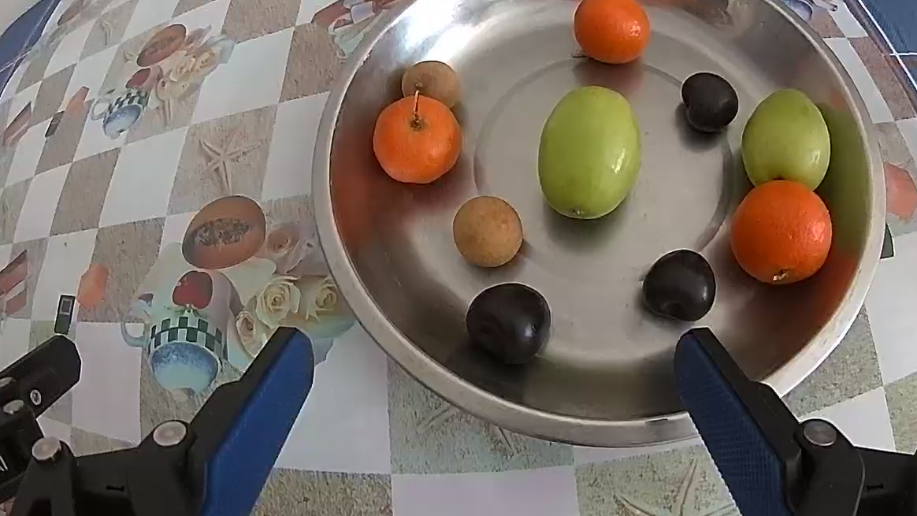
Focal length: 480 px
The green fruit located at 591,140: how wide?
3.6 centimeters
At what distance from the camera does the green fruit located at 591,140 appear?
16.4 centimeters
